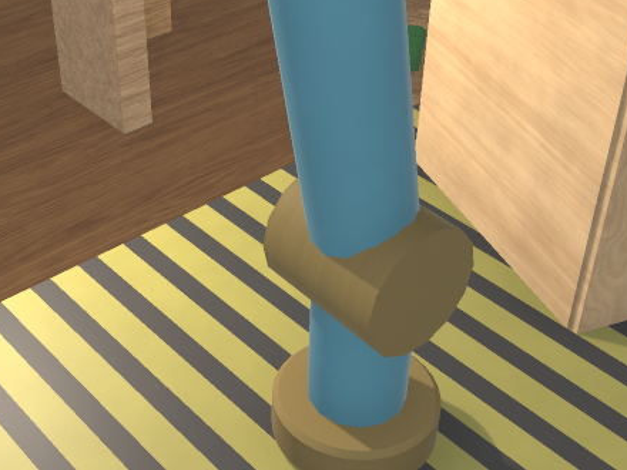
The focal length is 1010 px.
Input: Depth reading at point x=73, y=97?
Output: 2.820 m
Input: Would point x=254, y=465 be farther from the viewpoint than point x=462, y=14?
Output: No
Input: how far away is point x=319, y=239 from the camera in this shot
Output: 0.573 m
